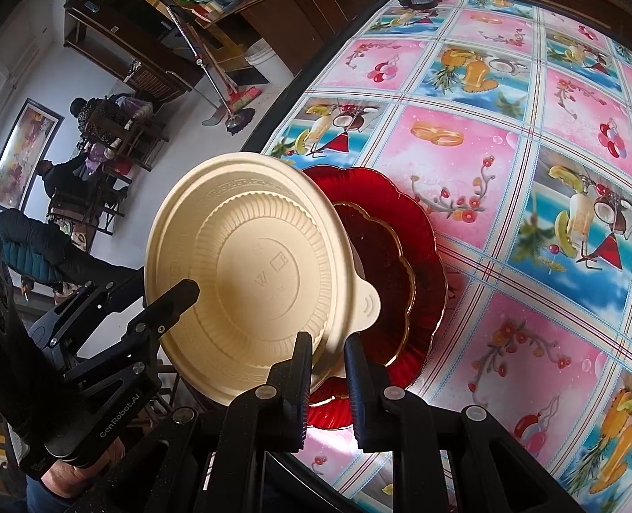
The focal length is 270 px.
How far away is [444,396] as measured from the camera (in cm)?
16.3

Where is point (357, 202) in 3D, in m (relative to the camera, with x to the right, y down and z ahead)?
(0.033, -0.043, 0.209)

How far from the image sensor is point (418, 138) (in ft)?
0.77

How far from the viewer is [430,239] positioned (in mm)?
160

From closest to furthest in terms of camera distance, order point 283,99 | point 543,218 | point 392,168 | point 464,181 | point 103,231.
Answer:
point 543,218
point 464,181
point 392,168
point 283,99
point 103,231

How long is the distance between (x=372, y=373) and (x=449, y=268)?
135 millimetres

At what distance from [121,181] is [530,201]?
13.257 ft

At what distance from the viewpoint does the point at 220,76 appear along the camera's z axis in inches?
70.15

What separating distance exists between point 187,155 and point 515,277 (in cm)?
249.1

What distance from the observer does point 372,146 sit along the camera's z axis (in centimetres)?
25.8

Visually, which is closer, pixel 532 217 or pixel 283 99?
pixel 532 217

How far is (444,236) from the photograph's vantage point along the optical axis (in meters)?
0.20

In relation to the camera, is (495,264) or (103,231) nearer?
(495,264)

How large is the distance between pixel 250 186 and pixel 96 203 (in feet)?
12.11

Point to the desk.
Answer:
(548, 186)

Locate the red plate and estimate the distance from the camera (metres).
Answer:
(421, 252), 0.167 metres

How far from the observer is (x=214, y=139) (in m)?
1.91

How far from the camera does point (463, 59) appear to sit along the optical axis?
0.23 metres

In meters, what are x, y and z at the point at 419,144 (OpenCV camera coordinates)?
(0.100, -0.110, 0.233)
